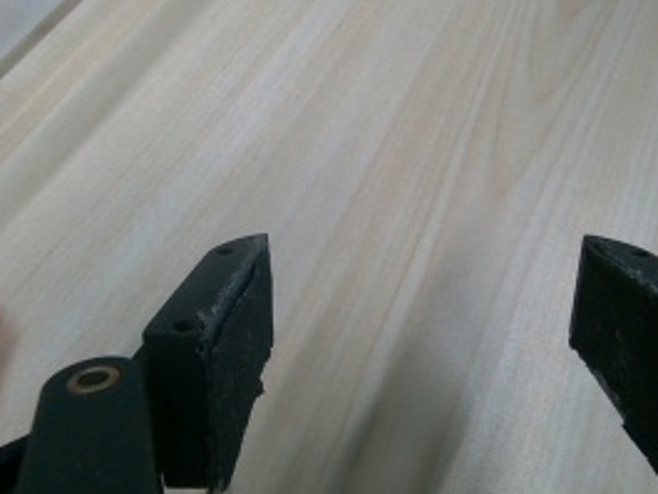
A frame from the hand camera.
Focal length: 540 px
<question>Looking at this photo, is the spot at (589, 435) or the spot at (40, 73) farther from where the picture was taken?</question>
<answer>the spot at (40, 73)</answer>
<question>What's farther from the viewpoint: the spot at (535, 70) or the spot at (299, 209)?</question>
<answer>the spot at (535, 70)</answer>
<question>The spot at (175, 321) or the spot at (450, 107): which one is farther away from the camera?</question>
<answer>the spot at (450, 107)</answer>
